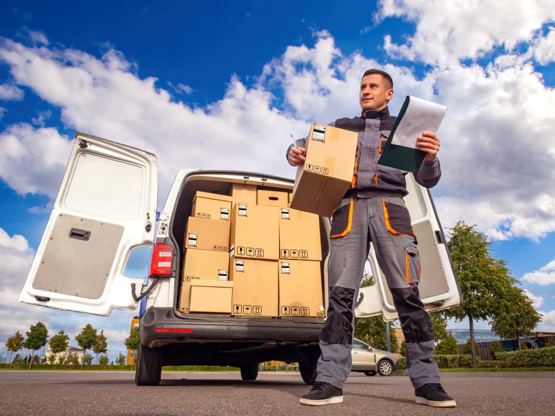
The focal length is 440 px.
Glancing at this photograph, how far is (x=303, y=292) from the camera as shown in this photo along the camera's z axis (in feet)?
12.9

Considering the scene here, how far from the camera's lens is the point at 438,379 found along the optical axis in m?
2.27

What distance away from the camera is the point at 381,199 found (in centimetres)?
259

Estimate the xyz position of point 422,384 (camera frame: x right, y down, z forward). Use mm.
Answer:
(754, 918, 2259)

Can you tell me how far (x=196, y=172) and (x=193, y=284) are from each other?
1074 millimetres

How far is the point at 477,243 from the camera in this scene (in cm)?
2075

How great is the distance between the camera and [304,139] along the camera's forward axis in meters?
2.97

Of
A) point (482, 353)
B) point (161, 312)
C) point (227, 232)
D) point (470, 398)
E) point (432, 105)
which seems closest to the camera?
point (432, 105)

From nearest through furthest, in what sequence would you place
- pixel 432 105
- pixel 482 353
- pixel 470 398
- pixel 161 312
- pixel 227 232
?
pixel 432 105
pixel 470 398
pixel 161 312
pixel 227 232
pixel 482 353

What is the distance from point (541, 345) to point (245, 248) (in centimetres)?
2550

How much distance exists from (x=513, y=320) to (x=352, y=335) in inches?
882

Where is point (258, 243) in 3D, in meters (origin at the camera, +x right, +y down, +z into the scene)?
(-0.17, 0.33, 3.96)

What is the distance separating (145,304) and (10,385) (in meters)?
1.65

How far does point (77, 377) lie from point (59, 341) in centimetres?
2850

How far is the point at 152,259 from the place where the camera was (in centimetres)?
362

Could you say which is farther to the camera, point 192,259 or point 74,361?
point 74,361

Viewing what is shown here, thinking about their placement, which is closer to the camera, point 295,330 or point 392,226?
point 392,226

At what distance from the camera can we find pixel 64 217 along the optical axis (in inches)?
151

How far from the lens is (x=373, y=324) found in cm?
2534

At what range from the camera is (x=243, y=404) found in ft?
7.47

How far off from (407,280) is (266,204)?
2223 mm

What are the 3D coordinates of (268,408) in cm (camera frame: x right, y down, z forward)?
(-4, 96, 210)

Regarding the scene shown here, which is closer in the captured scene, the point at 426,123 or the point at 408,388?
the point at 426,123
